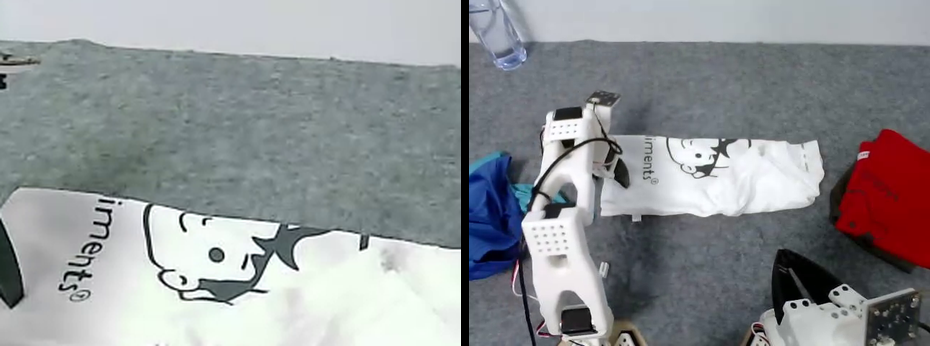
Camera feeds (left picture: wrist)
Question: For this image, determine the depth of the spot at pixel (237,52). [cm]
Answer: Maybe 63.3 centimeters.

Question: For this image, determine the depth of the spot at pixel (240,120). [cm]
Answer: Maybe 54.1 centimeters.

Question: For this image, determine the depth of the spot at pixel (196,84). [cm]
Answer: Maybe 58.9 centimeters.

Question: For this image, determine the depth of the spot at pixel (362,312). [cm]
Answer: Maybe 37.0 centimeters.

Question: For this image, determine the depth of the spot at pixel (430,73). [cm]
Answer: Maybe 56.8 centimeters.

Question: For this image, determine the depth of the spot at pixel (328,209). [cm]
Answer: Maybe 44.8 centimeters.

